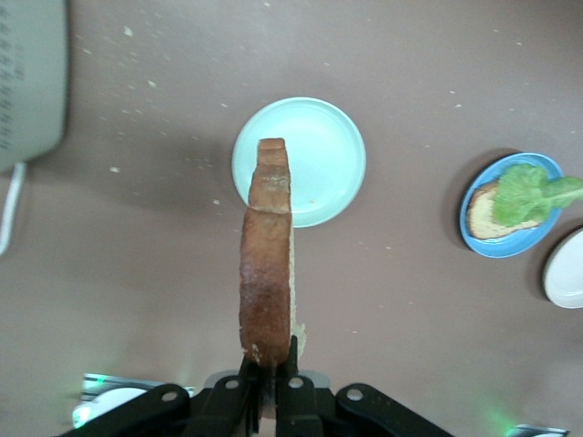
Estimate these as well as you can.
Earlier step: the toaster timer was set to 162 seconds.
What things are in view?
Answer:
A black gripper holding bread, a pale turquoise plate, a blue plate with bread and lettuce, part of a white dish, and a pale object with a white cord-like strip at the left.
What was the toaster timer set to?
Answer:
162 seconds
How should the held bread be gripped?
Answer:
Hold it gently but securely so that it doesn't get crushed or slip.
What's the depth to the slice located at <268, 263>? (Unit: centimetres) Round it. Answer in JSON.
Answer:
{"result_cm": 12}
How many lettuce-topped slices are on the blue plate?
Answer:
Just one
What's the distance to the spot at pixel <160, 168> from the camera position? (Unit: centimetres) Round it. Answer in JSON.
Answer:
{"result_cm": 52}
